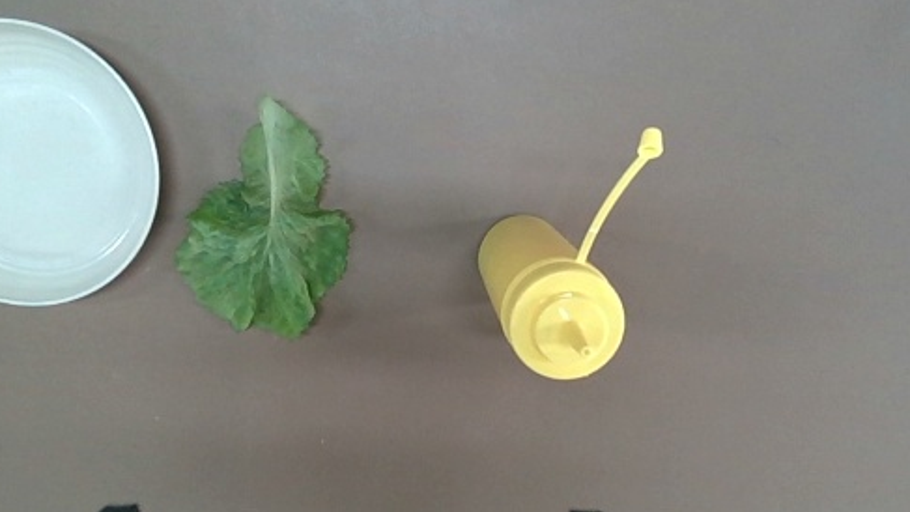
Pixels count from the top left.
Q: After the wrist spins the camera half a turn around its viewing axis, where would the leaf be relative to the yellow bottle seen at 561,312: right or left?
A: right
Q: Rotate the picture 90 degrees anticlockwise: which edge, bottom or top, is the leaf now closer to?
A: bottom
